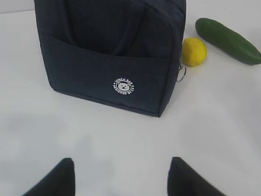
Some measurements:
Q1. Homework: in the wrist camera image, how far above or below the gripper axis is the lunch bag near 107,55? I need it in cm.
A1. up: 2.1cm

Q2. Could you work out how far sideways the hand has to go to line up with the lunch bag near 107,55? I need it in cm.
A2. left: 1.7cm

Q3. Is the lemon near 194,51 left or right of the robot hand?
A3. right

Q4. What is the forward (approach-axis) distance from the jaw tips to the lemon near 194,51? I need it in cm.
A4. 39.7cm

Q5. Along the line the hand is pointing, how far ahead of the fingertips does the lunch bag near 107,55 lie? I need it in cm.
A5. 25.7cm

